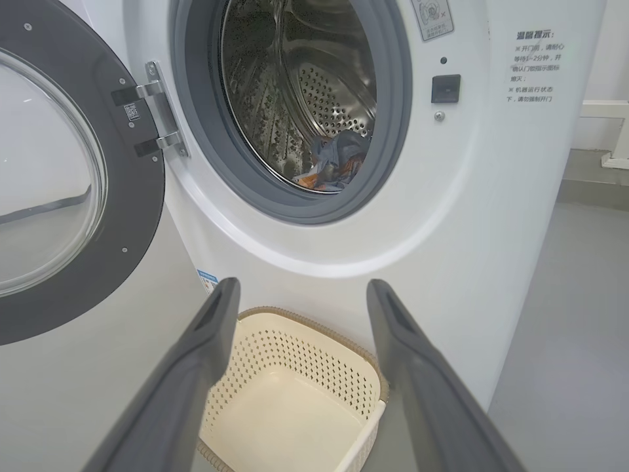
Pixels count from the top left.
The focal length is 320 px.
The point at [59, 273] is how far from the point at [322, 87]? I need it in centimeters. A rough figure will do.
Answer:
It's about 57 centimeters.
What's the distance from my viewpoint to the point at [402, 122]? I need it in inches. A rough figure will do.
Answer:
Depth: 12 inches.
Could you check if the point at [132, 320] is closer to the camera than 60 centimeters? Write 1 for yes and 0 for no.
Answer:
0
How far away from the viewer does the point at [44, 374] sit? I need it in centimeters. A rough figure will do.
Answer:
About 62 centimeters from the camera.
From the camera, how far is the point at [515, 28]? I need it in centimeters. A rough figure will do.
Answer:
The depth is 21 centimeters.
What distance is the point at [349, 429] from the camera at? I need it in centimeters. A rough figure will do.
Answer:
Looks like 47 centimeters.
